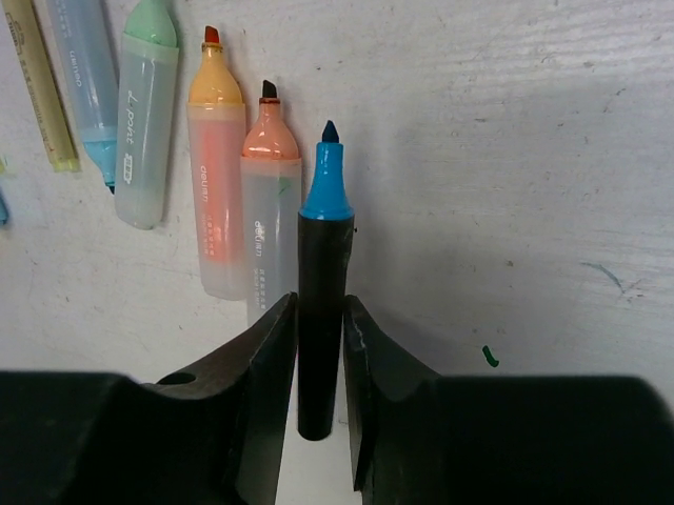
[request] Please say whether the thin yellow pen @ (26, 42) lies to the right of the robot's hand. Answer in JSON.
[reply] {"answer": false}
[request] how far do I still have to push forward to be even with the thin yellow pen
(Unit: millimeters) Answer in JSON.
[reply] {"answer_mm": 112}
